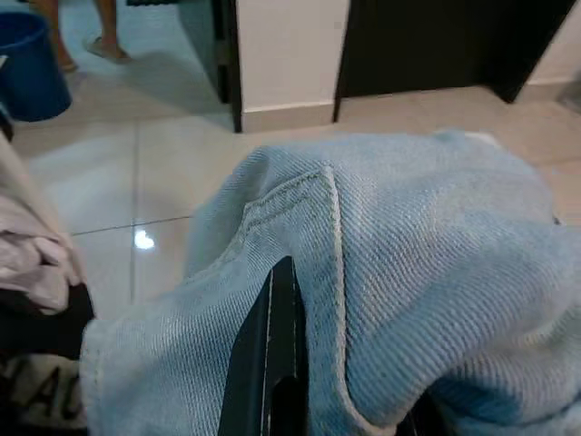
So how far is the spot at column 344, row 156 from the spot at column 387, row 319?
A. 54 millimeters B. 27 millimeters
A. 54 millimeters
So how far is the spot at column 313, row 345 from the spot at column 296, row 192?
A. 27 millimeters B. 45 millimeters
B. 45 millimeters
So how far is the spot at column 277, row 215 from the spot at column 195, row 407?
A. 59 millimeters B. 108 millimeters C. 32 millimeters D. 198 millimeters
A. 59 millimeters
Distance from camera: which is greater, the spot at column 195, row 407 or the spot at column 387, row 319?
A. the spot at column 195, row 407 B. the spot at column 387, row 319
A. the spot at column 195, row 407
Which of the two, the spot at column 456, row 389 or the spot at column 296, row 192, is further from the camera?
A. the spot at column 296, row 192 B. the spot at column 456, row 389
A. the spot at column 296, row 192
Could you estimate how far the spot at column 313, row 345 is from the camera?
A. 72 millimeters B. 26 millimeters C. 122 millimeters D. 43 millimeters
A. 72 millimeters
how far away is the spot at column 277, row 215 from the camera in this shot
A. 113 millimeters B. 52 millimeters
A. 113 millimeters
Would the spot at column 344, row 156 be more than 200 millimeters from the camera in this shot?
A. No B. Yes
A. No
